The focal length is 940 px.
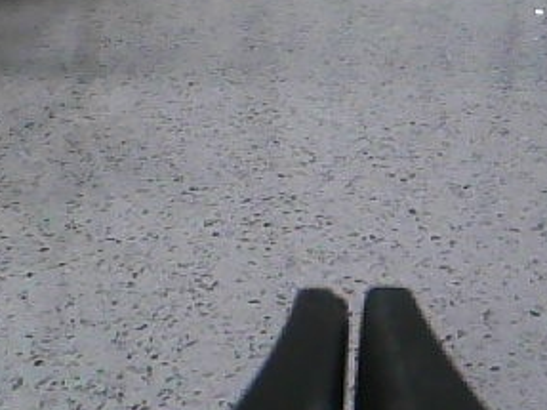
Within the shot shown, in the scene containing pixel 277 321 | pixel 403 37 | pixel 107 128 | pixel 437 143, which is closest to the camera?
pixel 277 321

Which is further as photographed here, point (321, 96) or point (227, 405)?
point (321, 96)

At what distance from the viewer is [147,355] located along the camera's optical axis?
0.867 feet

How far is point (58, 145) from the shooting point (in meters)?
0.380

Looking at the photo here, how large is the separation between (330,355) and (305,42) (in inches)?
14.96

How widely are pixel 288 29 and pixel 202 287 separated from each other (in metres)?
0.227

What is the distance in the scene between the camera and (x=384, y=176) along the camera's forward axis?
0.340 meters

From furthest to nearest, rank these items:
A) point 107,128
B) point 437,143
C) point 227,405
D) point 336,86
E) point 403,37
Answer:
1. point 403,37
2. point 336,86
3. point 107,128
4. point 437,143
5. point 227,405

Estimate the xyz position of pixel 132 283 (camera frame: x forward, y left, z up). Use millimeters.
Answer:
(294, 42, -23)

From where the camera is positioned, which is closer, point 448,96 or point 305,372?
point 305,372

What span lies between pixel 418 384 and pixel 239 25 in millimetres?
418

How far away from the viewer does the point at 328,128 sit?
0.377m

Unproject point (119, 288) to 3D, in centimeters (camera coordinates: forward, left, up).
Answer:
(29.2, 4.6, -2.4)

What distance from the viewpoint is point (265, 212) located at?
324 millimetres

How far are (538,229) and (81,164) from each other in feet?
0.563

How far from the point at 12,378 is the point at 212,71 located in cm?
21.1

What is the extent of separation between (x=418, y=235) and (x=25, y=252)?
125 millimetres

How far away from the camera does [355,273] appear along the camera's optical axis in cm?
28.9

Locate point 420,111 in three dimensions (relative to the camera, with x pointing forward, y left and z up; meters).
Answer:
(0.386, -0.061, 0.038)

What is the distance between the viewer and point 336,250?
0.301 metres

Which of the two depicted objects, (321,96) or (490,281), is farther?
(321,96)

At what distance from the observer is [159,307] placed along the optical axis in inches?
11.11

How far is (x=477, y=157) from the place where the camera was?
348mm
